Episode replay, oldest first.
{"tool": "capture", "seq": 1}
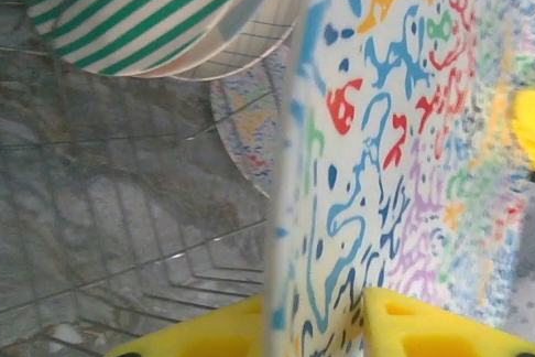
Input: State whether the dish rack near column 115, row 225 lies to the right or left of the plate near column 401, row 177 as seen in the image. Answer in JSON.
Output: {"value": "left"}
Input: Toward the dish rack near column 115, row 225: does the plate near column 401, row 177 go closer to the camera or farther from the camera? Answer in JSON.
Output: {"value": "farther"}
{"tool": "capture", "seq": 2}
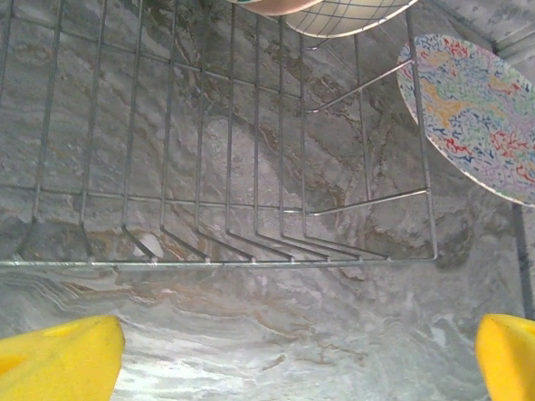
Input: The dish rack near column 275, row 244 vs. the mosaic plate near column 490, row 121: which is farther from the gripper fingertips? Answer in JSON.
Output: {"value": "mosaic plate"}
